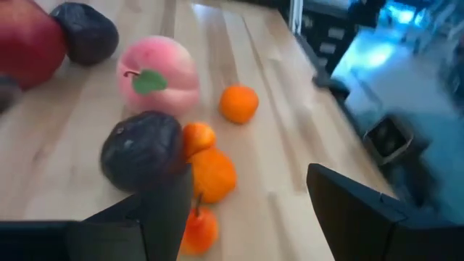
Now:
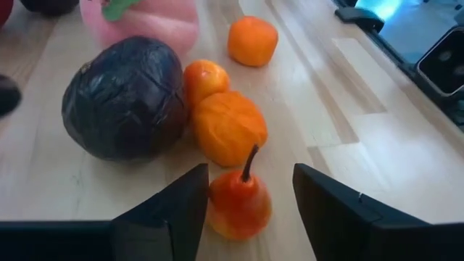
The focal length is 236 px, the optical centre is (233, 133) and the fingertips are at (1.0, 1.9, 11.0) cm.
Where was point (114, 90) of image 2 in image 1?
[139, 152]
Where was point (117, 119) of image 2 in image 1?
[138, 169]
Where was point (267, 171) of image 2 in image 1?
[232, 209]
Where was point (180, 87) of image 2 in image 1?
[179, 147]
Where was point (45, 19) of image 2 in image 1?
[82, 68]
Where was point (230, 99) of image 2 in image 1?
[213, 157]
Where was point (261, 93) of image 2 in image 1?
[239, 147]
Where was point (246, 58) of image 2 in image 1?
[232, 117]
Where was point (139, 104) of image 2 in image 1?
[152, 162]
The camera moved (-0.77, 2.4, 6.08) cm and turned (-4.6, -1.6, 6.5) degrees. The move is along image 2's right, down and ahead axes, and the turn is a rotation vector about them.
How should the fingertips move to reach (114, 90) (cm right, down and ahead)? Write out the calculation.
Match in image 1: (139, 152)
Lens distortion: small
Without the rotation = (139, 152) rotated by (4.6, 1.6, -6.5) degrees = (149, 143)
Disparity in y = 143 - 90 = 53 px
Pixels from centre = 143 - 133 = 10 px
Depth = (focal length × move down - pixels from centre × move ahead) / disparity = (236 × 2.4 - 10 × 6.08) / 53 = (566.4 - 60.8) / 53 = 505.6 / 53 = 9.5 cm
Right of the camera = (x - centre x) × depth / focal length = (114 - 233) × 9.5 / 236 = -4.8 cm
Down from the camera = (y - centre y) × depth / focal length = (90 - 133) × 9.5 / 236 = -1.7 cm
Offset = (right, down, depth) - fingertips = (-4.8, -1.7, 9.5) - (1.0, 1.9, 11.0) = (-5.8, -3.6, -1.5) cm
If I closed now, would that point be between the fingertips? no
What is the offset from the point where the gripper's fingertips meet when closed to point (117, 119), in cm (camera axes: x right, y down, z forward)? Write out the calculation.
Match in image 1: (138, 169)
Lens distortion: small
Without the rotation = (138, 169) rotated by (4.6, 1.6, -6.5) degrees = (150, 159)
Disparity in y = 159 - 119 = 40 px
Pixels from centre = 159 - 133 = 26 px
Depth = (focal length × move down - pixels from centre × move ahead) / disparity = (236 × 2.4 - 26 × 6.08) / 40 = (566.4 - 158.08) / 40 = 408.32 / 40 = 10.2 cm
Right of the camera = (x - centre x) × depth / focal length = (117 - 233) × 10.2 / 236 = -5.0 cm
Down from the camera = (y - centre y) × depth / focal length = (119 - 133) × 10.2 / 236 = -0.6 cm
Offset = (right, down, depth) - fingertips = (-5.0, -0.6, 10.2) - (1.0, 1.9, 11.0) = (-6.0, -2.5, -0.8) cm
If I closed now, would that point be between the fingertips? no
